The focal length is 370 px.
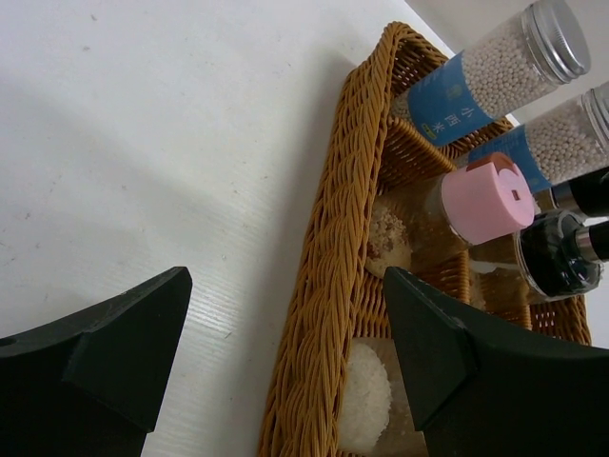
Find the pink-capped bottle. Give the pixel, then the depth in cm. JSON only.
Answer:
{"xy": [485, 200], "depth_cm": 20.2}

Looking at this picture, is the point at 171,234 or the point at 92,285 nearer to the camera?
the point at 92,285

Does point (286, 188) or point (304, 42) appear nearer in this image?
point (286, 188)

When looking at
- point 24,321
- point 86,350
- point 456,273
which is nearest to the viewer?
point 86,350

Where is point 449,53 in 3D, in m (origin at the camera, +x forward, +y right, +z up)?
(0.514, 0.213, 0.252)

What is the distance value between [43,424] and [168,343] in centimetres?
6.1

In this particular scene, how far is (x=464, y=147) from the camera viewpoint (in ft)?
1.322

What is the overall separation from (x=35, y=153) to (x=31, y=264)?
56mm

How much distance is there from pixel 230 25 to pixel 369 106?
5.09 inches

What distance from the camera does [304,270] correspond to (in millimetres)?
243

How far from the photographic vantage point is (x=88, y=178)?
19.2 centimetres

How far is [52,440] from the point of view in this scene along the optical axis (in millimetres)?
71

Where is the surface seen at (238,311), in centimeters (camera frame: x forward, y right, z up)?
(21.8, -3.5, -4.6)

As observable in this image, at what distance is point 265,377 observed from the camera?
21.4 centimetres

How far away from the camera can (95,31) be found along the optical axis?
0.219 m

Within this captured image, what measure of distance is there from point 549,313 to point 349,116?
0.280m

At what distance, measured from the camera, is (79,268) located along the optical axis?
178 mm

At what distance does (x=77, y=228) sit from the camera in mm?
182
